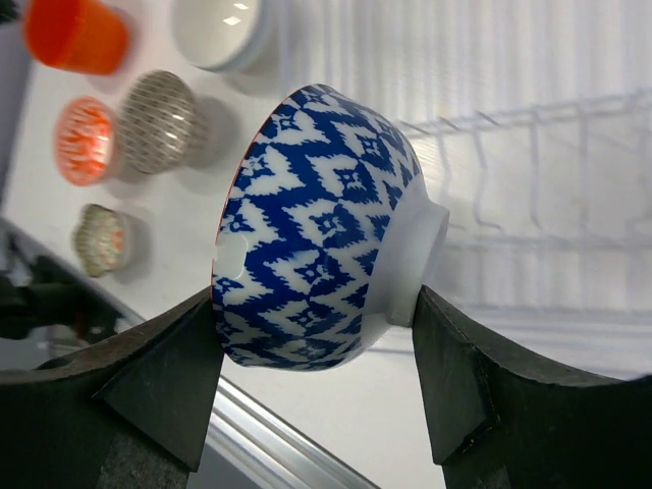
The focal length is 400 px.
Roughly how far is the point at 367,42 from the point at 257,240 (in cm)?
36.3

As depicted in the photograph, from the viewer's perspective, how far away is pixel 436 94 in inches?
15.00

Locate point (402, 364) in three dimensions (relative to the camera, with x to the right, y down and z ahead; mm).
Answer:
(68, 120, 393)

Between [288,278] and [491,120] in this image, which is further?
[491,120]

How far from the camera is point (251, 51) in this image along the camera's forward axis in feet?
1.353

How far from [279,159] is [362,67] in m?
0.336

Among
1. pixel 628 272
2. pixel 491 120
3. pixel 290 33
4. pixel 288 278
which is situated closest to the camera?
pixel 288 278

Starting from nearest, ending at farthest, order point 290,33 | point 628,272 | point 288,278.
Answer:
point 288,278, point 628,272, point 290,33

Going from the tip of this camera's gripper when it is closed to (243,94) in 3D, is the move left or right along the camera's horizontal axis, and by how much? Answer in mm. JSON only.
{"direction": "left", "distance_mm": 102}

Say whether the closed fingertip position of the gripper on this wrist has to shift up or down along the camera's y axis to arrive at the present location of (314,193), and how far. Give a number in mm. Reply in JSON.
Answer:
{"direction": "up", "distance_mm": 33}

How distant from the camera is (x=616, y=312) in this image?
0.324 m

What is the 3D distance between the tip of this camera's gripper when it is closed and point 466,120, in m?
0.288

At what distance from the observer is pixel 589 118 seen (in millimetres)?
330

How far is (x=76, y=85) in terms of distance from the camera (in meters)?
0.601

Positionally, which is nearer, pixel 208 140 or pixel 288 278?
pixel 288 278

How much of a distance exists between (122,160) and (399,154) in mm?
492

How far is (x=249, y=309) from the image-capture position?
4.65 inches

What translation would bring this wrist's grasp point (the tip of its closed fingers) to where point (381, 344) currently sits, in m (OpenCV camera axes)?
(0.054, 0.086, 0.259)

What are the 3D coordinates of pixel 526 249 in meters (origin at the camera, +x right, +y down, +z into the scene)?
(0.169, 0.006, 0.351)

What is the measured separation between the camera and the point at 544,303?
34.6cm

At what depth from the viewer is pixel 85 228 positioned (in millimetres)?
548

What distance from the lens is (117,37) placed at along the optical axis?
536 mm

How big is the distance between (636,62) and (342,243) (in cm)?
34.2

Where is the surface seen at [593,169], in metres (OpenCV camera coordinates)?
(0.215, -0.060, 0.329)

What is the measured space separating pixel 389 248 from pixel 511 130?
0.284 meters

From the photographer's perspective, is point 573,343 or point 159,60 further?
point 159,60

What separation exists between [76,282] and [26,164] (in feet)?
0.765
